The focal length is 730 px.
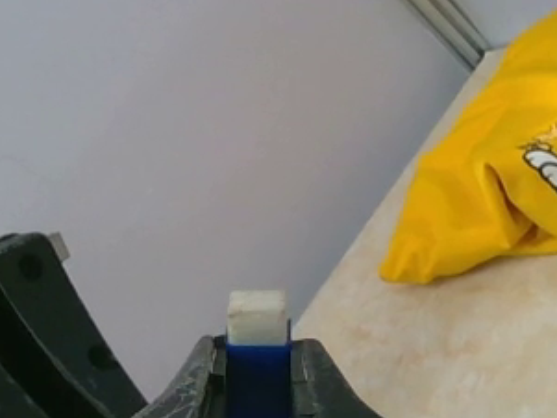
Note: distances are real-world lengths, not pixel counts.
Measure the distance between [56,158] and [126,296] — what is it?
0.162 meters

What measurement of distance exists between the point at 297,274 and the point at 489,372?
37.4 centimetres

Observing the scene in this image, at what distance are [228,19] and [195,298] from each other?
310 millimetres

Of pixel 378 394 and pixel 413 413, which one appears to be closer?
pixel 413 413

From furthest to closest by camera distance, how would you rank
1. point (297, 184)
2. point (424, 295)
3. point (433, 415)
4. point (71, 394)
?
point (297, 184) > point (424, 295) > point (433, 415) > point (71, 394)

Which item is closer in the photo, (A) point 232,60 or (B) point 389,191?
(A) point 232,60

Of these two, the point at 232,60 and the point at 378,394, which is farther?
the point at 232,60

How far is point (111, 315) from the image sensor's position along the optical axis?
0.768 metres

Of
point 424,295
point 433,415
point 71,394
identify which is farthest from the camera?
point 424,295

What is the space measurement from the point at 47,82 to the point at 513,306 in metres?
0.506

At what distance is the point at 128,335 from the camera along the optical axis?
774 millimetres

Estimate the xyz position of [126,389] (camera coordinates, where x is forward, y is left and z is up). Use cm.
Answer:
(19.9, 4.2, -5.0)

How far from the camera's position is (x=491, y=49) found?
36.09 inches

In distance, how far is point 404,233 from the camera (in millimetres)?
626

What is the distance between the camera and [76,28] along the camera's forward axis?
759mm

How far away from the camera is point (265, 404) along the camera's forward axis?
13.7cm

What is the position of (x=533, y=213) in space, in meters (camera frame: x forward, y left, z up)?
(0.496, -0.175, -0.004)

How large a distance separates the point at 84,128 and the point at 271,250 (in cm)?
24.4

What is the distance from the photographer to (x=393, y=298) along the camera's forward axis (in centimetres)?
65.7

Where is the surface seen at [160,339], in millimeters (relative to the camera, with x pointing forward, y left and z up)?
(785, 129, -143)

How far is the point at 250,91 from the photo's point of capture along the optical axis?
0.826 meters

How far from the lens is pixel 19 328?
195 mm

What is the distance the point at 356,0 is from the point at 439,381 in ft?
1.672
